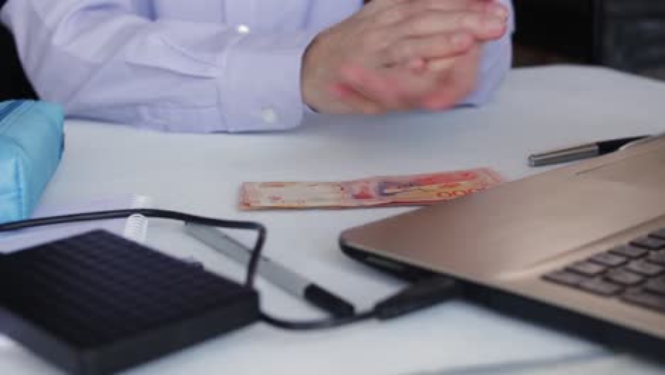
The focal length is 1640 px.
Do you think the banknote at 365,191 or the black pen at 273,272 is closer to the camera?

black pen

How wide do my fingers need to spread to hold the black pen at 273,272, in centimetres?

1

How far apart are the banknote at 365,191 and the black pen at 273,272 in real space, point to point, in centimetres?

15

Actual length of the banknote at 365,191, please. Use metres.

0.15

